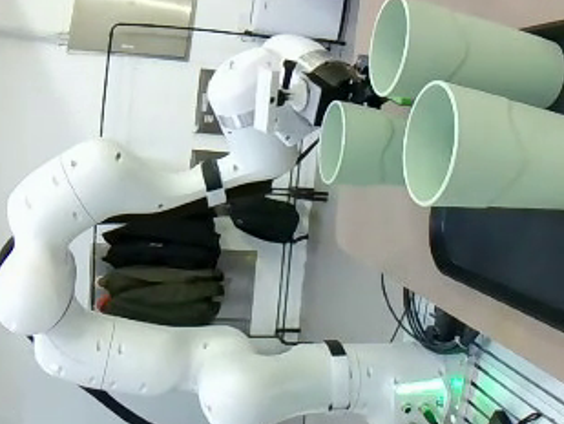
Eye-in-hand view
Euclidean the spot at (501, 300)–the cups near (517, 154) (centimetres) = 22.9
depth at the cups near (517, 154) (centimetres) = 42.4
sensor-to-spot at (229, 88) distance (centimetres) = 86.0
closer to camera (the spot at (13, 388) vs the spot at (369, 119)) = spot at (369, 119)
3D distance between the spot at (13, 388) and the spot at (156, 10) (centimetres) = 281.0
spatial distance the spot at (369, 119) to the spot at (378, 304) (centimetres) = 263.4
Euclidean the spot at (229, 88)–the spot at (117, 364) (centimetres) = 40.9
